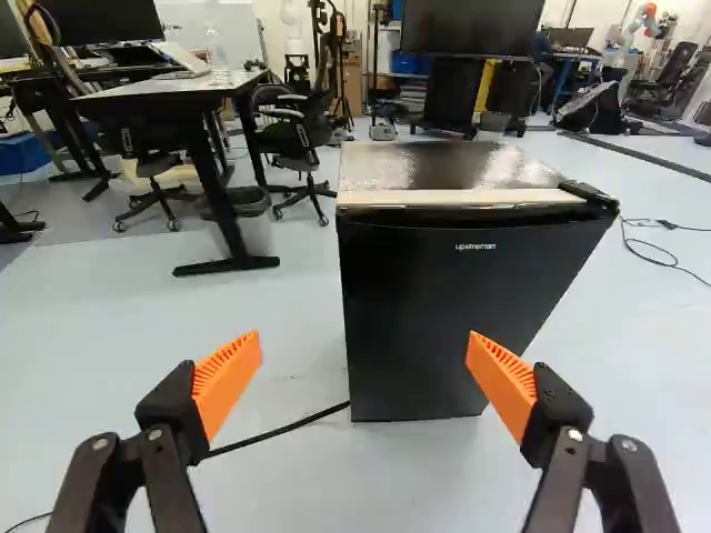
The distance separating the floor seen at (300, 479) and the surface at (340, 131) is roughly 404cm.
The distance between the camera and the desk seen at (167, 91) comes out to 75cm.
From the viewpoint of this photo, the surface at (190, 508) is 8cm away.
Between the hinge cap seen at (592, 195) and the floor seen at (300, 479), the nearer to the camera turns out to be the hinge cap.
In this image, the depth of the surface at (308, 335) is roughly 118cm.
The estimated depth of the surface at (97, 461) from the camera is 9cm.
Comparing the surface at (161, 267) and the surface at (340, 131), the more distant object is the surface at (340, 131).
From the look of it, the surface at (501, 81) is 364cm from the camera.
